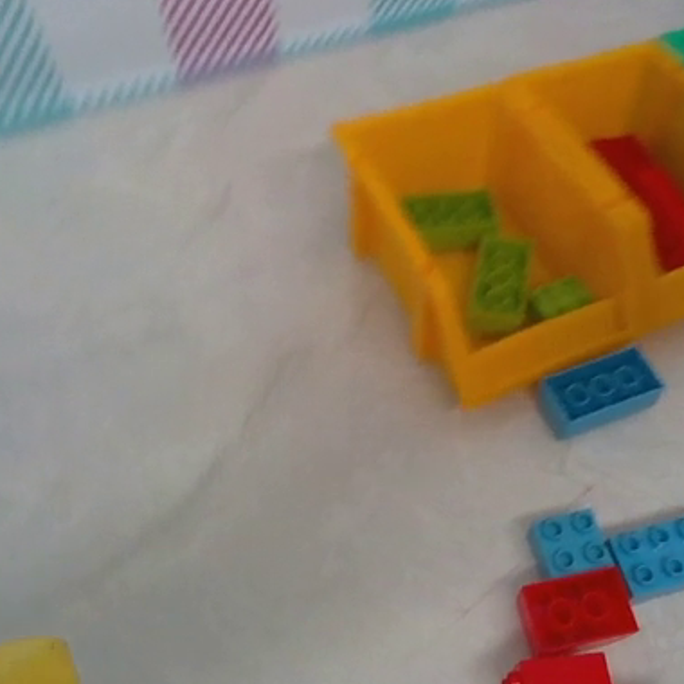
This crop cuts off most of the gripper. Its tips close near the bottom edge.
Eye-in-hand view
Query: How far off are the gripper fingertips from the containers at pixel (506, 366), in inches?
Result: 11.5 inches
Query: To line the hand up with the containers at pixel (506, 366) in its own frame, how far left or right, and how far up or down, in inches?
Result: right: 1.7 inches / down: 2.9 inches
